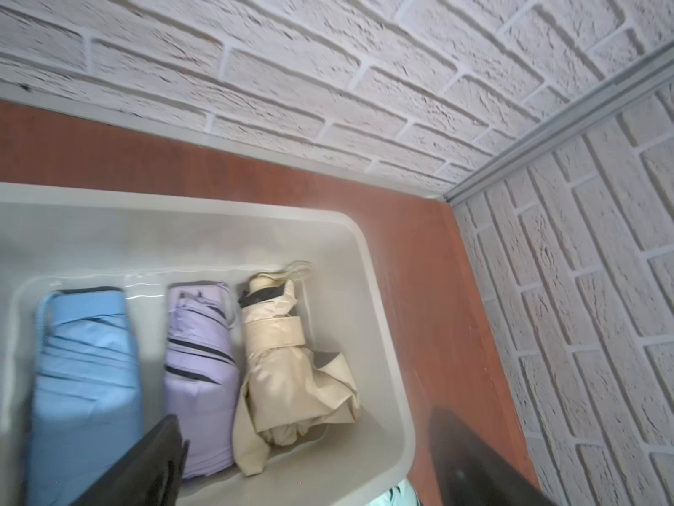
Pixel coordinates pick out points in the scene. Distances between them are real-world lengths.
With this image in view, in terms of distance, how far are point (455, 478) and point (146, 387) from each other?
0.276m

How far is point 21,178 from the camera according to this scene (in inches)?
10.04

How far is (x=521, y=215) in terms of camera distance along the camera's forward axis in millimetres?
647

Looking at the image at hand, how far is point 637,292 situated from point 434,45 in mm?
486

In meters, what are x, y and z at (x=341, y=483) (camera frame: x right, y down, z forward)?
(0.002, 0.155, 0.200)

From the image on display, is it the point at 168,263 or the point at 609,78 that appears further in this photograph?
the point at 609,78

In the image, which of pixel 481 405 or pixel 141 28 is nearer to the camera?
pixel 141 28

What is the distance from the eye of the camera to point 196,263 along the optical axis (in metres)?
0.269

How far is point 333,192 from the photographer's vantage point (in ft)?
1.640

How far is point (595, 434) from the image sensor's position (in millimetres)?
532

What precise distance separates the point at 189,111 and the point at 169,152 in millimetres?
66

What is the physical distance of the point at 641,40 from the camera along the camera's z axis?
0.459 m

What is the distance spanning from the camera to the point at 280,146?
47.7 cm

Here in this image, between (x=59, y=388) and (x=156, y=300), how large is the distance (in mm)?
100

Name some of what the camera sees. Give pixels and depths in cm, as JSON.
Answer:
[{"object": "storage box", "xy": [389, 350], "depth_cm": 24.9}, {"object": "beige umbrella", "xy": [284, 372], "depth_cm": 26.8}, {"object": "lilac umbrella", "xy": [197, 372], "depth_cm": 24.6}, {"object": "blue umbrella", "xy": [86, 372], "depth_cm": 20.6}]

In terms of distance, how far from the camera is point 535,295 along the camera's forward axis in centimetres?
62.0

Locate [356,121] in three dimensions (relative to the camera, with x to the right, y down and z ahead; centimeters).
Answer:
(2.8, -19.9, 47.2)
